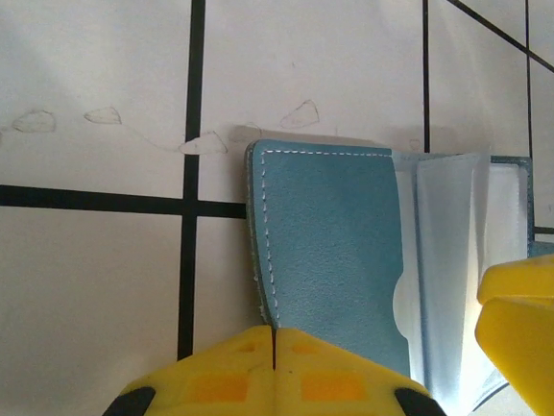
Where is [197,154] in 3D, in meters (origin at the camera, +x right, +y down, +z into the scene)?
(-0.020, -0.013, 0.093)

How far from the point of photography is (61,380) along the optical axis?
73mm

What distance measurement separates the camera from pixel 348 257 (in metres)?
0.11

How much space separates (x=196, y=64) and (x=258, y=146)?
0.084 ft

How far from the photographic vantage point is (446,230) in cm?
15.6

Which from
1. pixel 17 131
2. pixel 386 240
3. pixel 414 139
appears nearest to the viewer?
pixel 17 131

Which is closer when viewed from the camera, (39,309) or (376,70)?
(39,309)

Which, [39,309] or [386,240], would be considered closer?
[39,309]

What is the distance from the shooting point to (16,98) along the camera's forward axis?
7.1 cm

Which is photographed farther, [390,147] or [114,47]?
[390,147]

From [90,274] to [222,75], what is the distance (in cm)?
5.8

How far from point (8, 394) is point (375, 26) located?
0.486 ft

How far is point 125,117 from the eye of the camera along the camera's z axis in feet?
0.27

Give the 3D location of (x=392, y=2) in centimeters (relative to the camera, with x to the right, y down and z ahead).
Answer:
(4.3, -7.7, 14.3)

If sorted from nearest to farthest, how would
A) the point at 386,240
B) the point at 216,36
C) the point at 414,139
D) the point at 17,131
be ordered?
1. the point at 17,131
2. the point at 216,36
3. the point at 386,240
4. the point at 414,139

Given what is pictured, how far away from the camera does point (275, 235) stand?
0.322 feet

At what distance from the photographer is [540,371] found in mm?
95

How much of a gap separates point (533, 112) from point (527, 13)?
0.06m

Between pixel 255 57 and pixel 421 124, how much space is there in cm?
7.8

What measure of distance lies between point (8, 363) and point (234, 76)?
0.267 ft

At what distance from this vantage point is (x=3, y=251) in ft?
0.23

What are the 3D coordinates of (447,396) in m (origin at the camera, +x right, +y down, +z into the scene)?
(0.065, 0.072, 0.145)

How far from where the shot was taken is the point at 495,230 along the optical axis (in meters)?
0.18
